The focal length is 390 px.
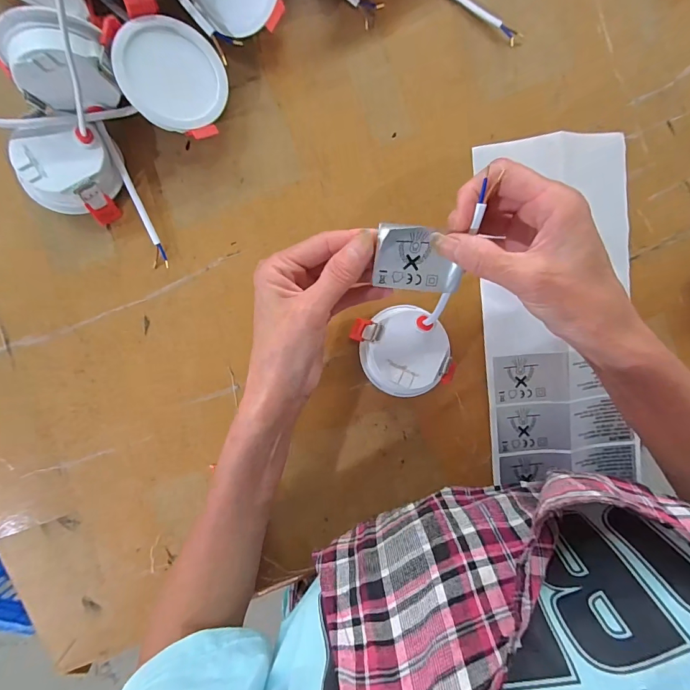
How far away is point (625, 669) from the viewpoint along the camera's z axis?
0.515ft

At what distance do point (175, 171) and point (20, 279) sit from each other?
0.497 feet

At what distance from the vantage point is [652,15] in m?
0.307

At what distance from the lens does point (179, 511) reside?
0.326m

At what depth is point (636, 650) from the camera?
160 mm

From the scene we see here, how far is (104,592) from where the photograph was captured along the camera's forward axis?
1.085ft

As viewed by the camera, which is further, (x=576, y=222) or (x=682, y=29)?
(x=682, y=29)

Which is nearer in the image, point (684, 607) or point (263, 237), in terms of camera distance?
point (684, 607)

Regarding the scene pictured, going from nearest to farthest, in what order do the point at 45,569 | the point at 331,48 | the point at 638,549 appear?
the point at 638,549
the point at 331,48
the point at 45,569

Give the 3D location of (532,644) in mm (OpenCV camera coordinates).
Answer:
(83, 132, 171)

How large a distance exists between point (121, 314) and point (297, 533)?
23.5 cm

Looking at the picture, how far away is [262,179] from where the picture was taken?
307 mm

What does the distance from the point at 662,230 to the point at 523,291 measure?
7.98 inches

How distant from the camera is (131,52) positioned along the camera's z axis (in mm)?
258

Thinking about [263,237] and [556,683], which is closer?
[556,683]

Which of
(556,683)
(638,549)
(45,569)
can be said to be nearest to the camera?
(556,683)

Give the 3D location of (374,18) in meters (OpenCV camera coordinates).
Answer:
(0.023, -0.252, 0.299)

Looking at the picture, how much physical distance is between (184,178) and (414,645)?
1.110 feet

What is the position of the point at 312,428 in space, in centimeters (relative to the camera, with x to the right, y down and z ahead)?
(-2.7, 7.1, 32.8)

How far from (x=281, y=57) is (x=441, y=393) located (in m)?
0.294

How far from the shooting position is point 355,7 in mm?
297

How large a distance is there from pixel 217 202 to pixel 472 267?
0.206 m

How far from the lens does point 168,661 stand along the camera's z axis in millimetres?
245
